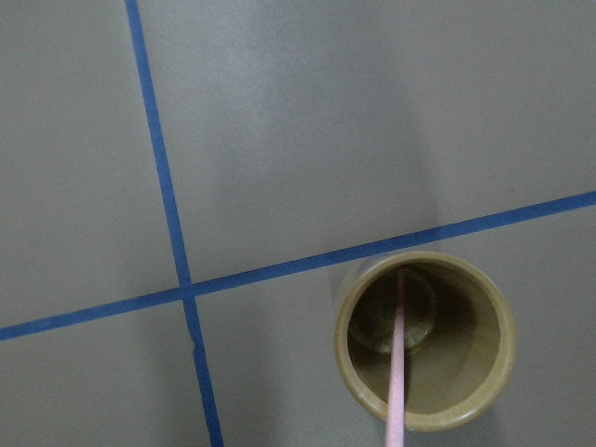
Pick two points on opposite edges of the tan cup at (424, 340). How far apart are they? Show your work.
Real size ≈ 8.1 cm
Endpoints: (394, 255), (456, 427)
Apparent size = sqrt((456 - 394)^2 + (427 - 255)^2) = 183 px
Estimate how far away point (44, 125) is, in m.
0.35
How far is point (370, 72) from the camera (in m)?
0.34
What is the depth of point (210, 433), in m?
0.33
